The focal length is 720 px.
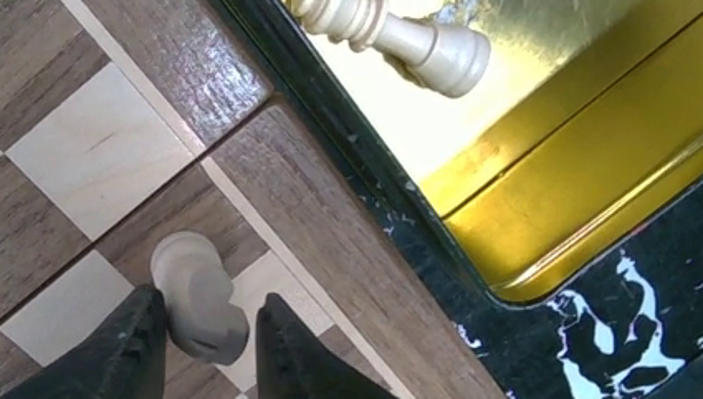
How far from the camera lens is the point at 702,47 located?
20.4 cm

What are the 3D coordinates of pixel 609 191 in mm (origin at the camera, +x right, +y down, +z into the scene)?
(58, -2, 179)

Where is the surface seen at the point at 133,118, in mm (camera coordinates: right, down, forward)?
(-47, -18, 150)

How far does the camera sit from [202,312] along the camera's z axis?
5.40 inches

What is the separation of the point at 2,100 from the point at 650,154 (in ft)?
0.48

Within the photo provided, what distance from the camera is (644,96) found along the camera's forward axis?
0.20 m

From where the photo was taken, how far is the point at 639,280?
0.25 m

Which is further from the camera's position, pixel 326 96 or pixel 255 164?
pixel 255 164

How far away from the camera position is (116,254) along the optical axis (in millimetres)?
159

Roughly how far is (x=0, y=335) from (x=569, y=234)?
0.440ft

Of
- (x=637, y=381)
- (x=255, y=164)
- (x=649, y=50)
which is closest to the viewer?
(x=255, y=164)

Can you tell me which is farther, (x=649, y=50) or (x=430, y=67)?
(x=649, y=50)

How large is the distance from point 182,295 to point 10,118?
0.05m

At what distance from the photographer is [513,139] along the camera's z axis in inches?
8.25

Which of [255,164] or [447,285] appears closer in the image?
[255,164]

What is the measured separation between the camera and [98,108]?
14.7 centimetres

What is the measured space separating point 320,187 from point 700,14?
12.0 centimetres

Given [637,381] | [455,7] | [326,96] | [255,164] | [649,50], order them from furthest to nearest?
[637,381] > [649,50] > [455,7] > [255,164] > [326,96]

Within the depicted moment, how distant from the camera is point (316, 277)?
0.18 meters

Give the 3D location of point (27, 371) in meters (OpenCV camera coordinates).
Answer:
(-0.078, 0.042, 0.162)

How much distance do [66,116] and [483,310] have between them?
14.6 cm

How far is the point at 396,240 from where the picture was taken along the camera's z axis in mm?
188

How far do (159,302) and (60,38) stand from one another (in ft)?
0.19
